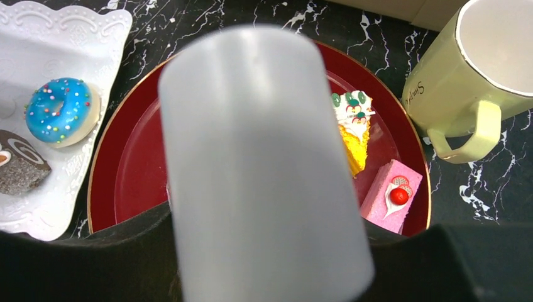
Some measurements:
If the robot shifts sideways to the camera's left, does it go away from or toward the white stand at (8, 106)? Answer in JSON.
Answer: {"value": "toward"}
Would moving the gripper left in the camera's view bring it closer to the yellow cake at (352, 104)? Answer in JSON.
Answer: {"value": "no"}
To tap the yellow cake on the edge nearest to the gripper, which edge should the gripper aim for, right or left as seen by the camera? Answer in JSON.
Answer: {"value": "left"}
